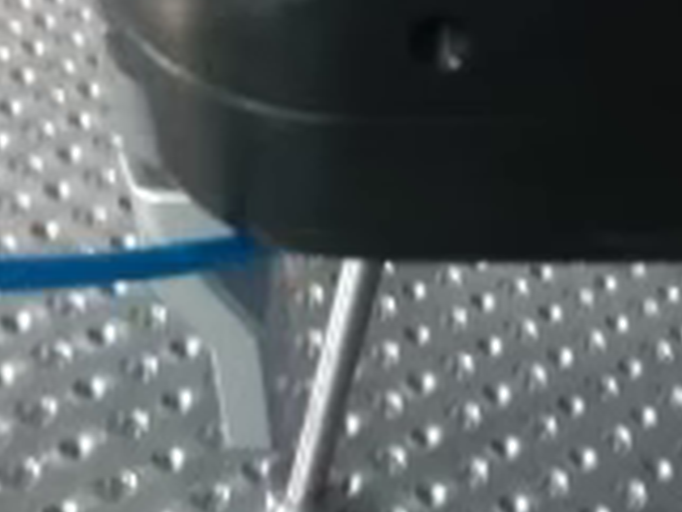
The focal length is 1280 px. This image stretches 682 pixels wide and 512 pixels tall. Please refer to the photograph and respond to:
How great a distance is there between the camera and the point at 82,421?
28.8 cm

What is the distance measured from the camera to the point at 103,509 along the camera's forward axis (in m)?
0.27

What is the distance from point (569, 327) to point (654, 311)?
3.3cm

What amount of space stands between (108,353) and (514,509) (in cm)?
10.3

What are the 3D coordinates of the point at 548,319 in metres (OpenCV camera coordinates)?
(0.058, 0.018, 0.358)

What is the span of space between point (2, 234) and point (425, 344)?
0.371ft

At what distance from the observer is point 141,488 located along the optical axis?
10.79 inches

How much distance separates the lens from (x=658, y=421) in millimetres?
328

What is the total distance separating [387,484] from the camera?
0.29 m

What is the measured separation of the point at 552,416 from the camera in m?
0.32

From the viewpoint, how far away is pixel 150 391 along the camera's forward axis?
30.0 centimetres

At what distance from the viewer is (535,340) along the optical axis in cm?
34.8

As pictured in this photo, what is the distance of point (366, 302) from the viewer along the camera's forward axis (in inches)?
9.63

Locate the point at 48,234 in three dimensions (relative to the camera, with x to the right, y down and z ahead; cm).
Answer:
(-7.7, -0.5, 34.7)

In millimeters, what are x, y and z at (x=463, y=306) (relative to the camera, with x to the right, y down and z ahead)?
(34, 14, 355)
